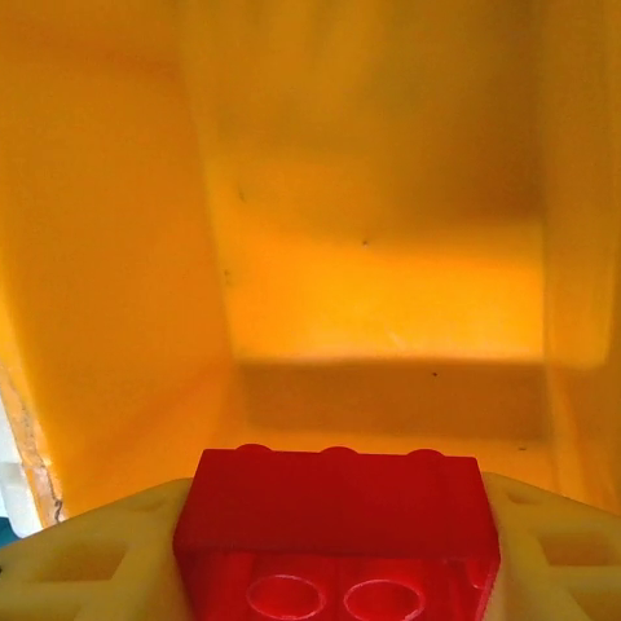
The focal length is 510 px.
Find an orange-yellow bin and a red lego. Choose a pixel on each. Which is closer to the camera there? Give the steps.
Orange-yellow bin: at (387, 259), depth ≈ 14.9 cm
Red lego: at (335, 511), depth ≈ 8.0 cm
Compare the depths: 8.0 < 14.9
Closer: red lego
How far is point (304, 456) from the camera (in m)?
0.09
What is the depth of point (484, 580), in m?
0.07
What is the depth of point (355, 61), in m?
0.14
